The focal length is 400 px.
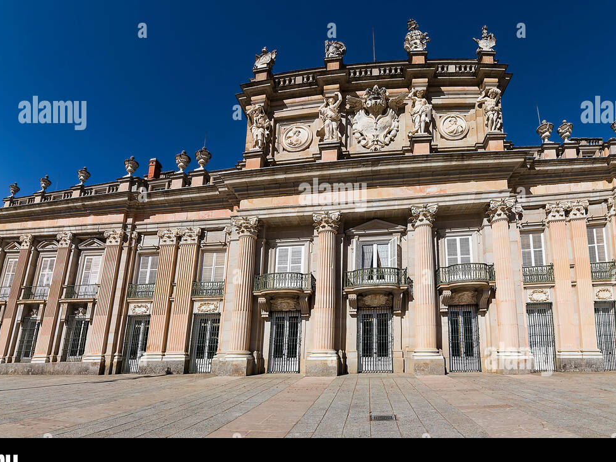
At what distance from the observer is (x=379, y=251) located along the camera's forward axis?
20001 mm

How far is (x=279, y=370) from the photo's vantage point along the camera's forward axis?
778 inches

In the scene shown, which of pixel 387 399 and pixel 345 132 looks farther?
pixel 345 132

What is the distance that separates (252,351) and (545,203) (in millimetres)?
16141

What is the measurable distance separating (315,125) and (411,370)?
13.7 meters

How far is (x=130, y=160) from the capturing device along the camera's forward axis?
82.6 feet

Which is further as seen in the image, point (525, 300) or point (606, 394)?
point (525, 300)

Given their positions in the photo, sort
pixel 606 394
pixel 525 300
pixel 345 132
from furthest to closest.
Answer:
1. pixel 345 132
2. pixel 525 300
3. pixel 606 394

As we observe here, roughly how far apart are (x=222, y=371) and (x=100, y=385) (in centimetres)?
505

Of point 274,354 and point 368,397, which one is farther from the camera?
point 274,354

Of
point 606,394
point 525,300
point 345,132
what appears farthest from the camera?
point 345,132

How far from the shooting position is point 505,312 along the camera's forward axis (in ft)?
55.0

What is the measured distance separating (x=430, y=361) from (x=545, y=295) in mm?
6587

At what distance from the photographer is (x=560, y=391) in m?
10.4

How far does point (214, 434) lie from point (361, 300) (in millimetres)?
13844

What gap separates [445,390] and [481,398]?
2.08m

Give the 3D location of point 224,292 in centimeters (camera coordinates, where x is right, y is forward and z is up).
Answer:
(-443, 2159, -328)

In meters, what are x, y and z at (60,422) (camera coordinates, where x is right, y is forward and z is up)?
(-4.49, 7.59, -3.49)

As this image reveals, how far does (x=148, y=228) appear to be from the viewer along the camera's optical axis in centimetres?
2402

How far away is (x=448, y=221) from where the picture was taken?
19.4m

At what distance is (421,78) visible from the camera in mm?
20613

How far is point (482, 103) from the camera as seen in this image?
2010 centimetres
